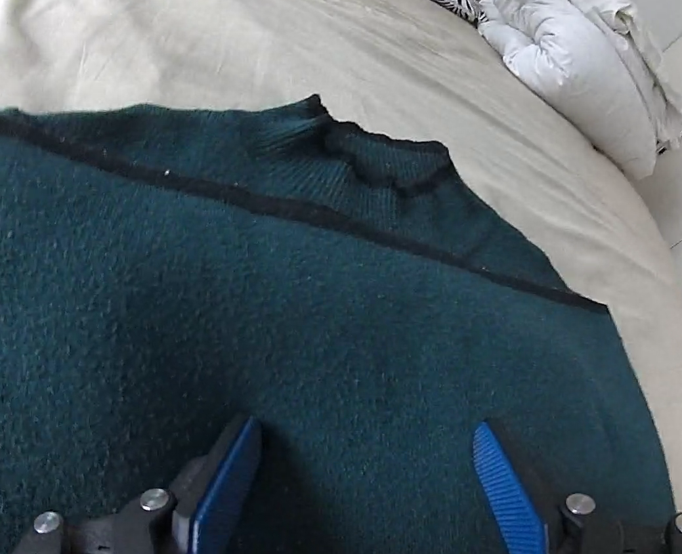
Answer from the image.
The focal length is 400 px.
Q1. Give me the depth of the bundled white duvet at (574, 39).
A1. Judging by eye, the bundled white duvet at (574, 39) is 29.8 in from the camera.

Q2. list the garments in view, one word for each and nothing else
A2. Sweater

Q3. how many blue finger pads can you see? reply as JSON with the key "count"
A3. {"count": 2}

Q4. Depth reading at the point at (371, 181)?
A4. In camera coordinates, the point at (371, 181) has a depth of 8.3 in.

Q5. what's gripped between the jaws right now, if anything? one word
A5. Nothing

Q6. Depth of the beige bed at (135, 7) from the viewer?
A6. Judging by eye, the beige bed at (135, 7) is 9.1 in from the camera.

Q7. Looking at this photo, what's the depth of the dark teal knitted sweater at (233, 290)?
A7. The dark teal knitted sweater at (233, 290) has a depth from the camera of 5.2 in.

